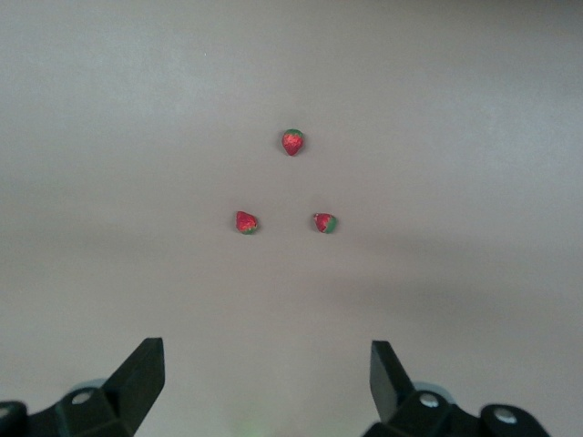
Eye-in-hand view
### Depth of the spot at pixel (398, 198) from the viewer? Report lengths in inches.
Relative to the camera, the spot at pixel (398, 198) sits at a depth of 22.1 in.

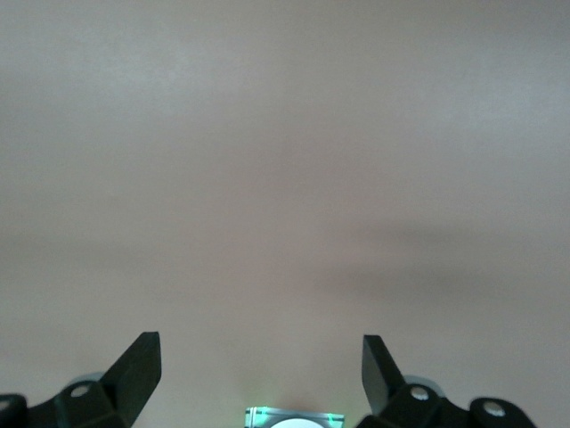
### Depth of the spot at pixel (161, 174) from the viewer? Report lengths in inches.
Relative to the camera, the spot at pixel (161, 174) sits at a depth of 22.2 in.

